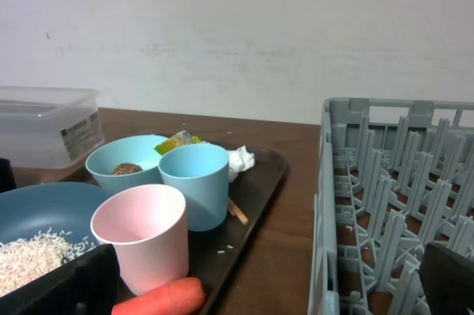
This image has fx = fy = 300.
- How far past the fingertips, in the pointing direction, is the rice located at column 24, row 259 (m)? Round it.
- approx. 0.16 m
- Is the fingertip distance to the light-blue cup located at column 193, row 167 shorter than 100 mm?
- no
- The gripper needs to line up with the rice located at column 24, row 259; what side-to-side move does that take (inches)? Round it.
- left: 10 in
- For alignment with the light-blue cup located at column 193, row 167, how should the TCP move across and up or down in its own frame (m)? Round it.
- left: 0.10 m, down: 0.08 m
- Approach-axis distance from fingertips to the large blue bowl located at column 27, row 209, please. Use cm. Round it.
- approx. 22 cm
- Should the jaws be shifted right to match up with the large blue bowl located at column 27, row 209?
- no
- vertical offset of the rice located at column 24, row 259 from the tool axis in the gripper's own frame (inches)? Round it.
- down: 6 in
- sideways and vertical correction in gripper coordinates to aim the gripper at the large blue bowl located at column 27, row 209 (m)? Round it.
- left: 0.29 m, down: 0.13 m
